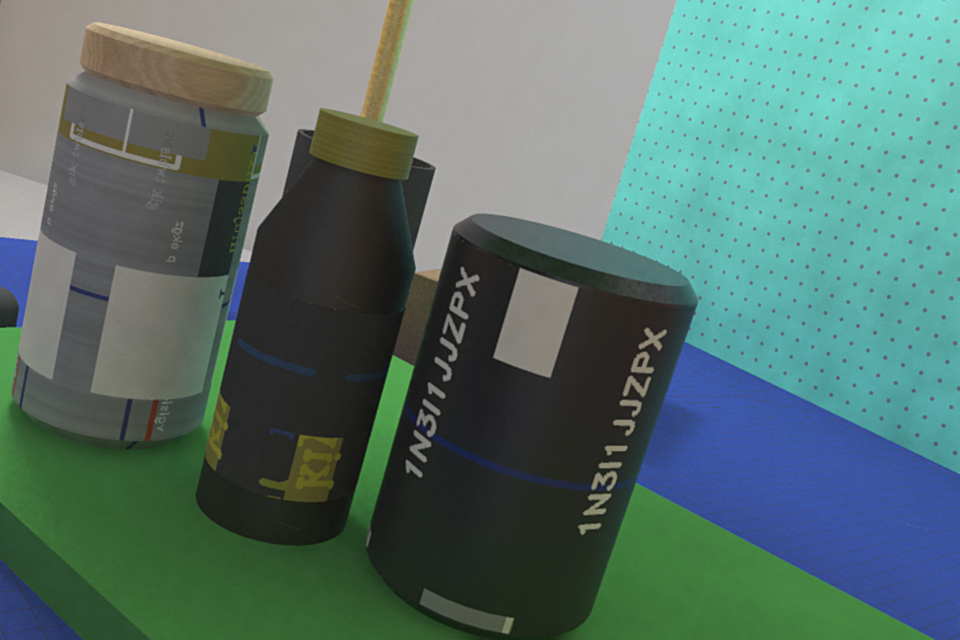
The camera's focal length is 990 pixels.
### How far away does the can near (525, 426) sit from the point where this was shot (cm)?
26.1 centimetres.

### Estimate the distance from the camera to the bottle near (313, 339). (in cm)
28.1 centimetres.

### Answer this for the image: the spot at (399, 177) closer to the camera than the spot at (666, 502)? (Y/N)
Y.

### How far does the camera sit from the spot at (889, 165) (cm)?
72.7 centimetres.

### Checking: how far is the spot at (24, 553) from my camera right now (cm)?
27.0 centimetres.

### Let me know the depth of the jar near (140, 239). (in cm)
30.3 centimetres.

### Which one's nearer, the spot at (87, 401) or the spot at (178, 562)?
The spot at (178, 562).

